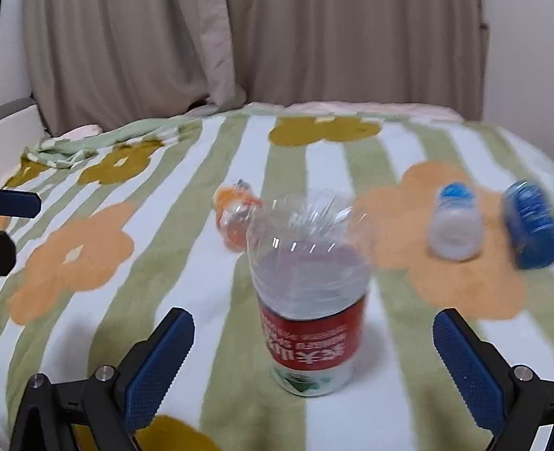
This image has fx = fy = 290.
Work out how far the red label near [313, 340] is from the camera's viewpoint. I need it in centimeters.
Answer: ~12.3cm
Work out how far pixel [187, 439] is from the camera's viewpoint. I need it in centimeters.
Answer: ~13.9cm
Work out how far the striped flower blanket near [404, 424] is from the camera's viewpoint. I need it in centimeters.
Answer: ~12.5cm
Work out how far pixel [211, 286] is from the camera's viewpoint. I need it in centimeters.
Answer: ~24.5cm
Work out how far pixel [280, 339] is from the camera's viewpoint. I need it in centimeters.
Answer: ~12.9cm
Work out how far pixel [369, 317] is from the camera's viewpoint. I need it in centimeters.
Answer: ~19.5cm
